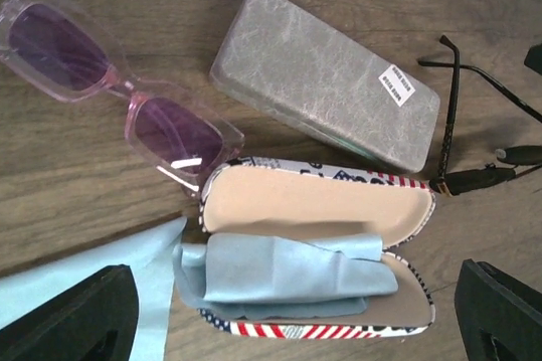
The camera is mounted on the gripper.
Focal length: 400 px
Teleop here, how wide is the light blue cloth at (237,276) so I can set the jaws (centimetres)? Approx. 4.5cm.
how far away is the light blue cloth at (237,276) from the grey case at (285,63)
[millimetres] Approx. 129mm.
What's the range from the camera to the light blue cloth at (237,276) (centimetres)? Approx. 22.1cm.
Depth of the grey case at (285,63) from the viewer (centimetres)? Approx. 24.5cm.
